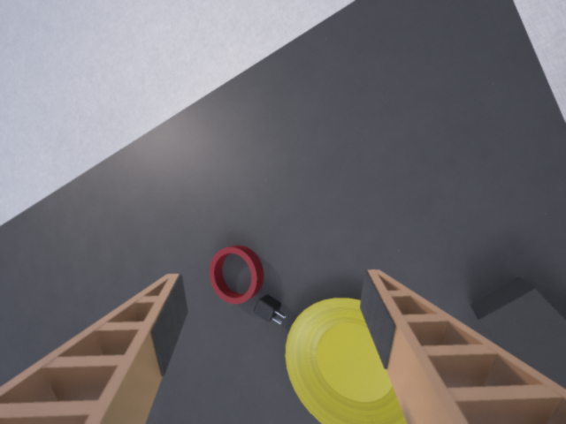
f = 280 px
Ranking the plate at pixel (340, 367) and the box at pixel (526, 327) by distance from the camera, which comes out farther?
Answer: the plate
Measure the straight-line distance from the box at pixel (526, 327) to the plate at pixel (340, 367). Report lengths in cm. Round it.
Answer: around 24 centimetres
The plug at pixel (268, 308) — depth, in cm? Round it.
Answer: around 44 centimetres
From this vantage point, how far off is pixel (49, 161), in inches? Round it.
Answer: around 72 inches
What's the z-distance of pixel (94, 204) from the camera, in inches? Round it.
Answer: around 26 inches
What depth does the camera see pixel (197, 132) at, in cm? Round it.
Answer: around 53 centimetres
